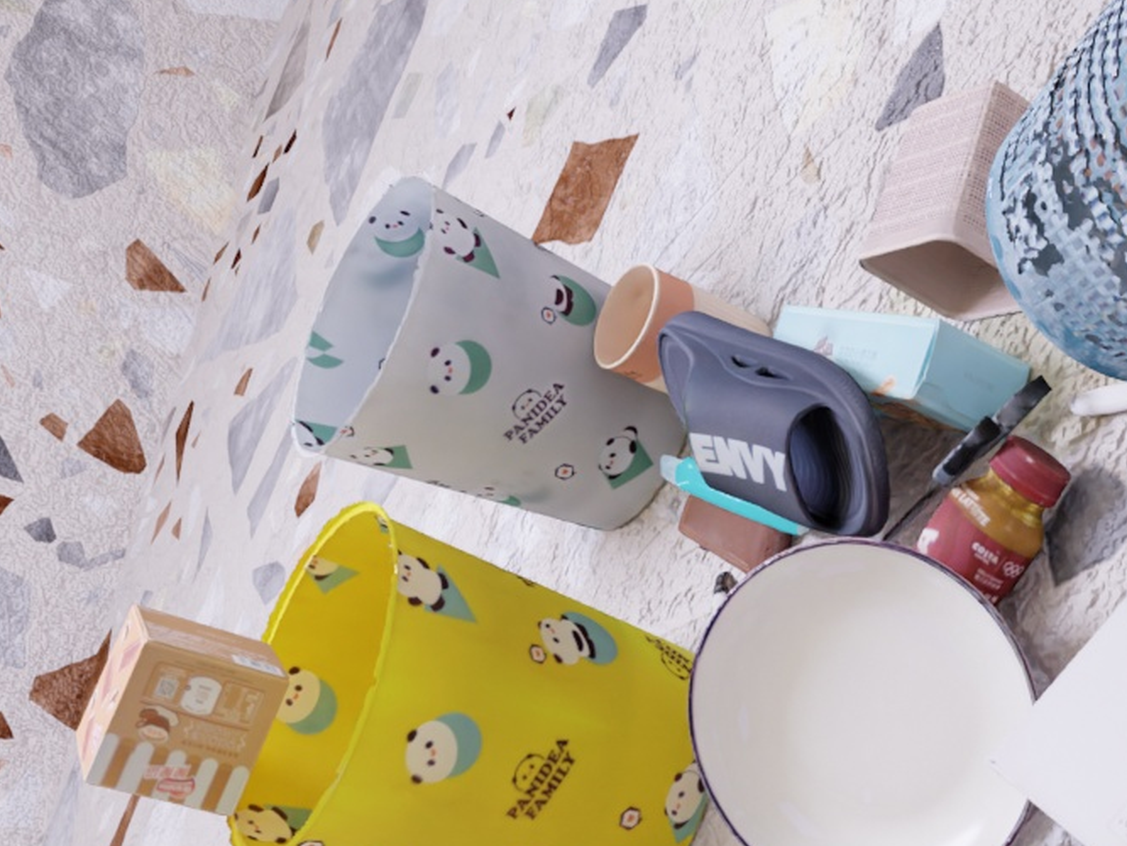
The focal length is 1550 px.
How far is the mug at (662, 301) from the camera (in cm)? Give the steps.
Edge pixels: (625, 272), (769, 335)
Real span across the view ≈ 11.7 cm
Apparent span = √((769 − 625)² + (335 − 272)²) = 157 px
Distance = focal length × real span ÷ apparent span = 1550 × 11.7 ÷ 157 = 115.5 cm
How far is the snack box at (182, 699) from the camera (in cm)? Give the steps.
Edge pixels: (94, 688), (264, 739)
Real span across the view ≈ 11.1 cm
Apparent span = √((264 − 94)² + (739 − 688)²) = 177 px
Distance = focal length × real span ÷ apparent span = 1550 × 11.1 ÷ 177 = 97.2 cm
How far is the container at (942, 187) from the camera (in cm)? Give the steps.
Edge pixels: (965, 91), (963, 321)
Real span across the view ≈ 13.6 cm
Apparent span = √((965 − 963)² + (321 − 91)²) = 230 px
Distance = focal length × real span ÷ apparent span = 1550 × 13.6 ÷ 230 = 91.7 cm
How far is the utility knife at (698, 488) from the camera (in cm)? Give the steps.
Edge pixels: (663, 456), (792, 535)
Real span across the view ≈ 10.1 cm
Apparent span = √((792 − 663)² + (535 − 456)²) = 151 px
Distance = focal length × real span ÷ apparent span = 1550 × 10.1 ÷ 151 = 103.7 cm
